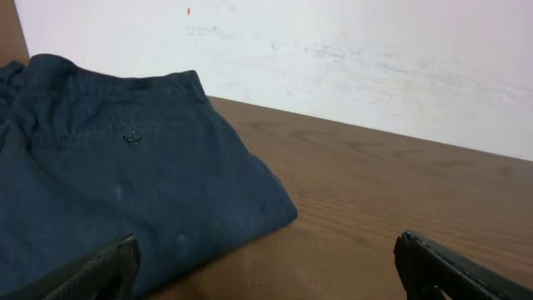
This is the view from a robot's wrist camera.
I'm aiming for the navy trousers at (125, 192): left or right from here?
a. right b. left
b

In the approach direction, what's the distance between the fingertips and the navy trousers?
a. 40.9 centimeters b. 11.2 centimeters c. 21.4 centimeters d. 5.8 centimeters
b

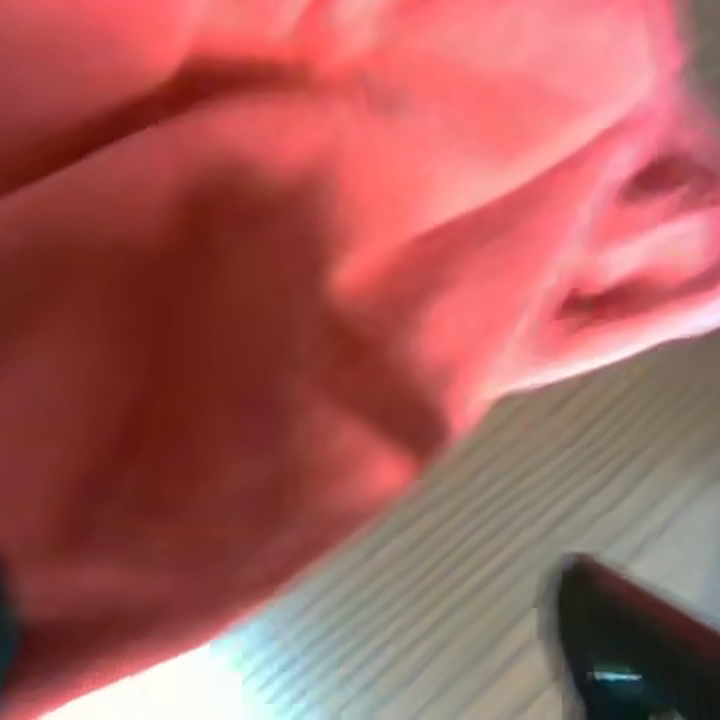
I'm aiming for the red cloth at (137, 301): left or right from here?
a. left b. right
a

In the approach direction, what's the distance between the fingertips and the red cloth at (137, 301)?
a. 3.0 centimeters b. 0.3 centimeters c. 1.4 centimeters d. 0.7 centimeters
a

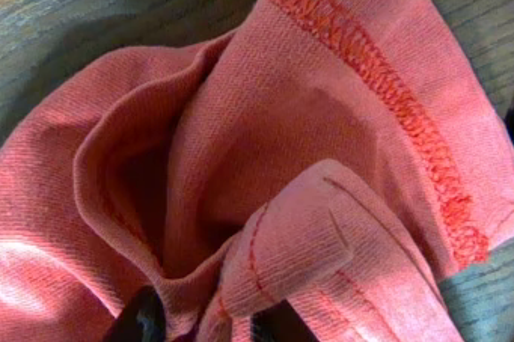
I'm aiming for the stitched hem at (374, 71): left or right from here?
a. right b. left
a

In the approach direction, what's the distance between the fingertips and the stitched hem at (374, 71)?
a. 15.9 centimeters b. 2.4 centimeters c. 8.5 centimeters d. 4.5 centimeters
b

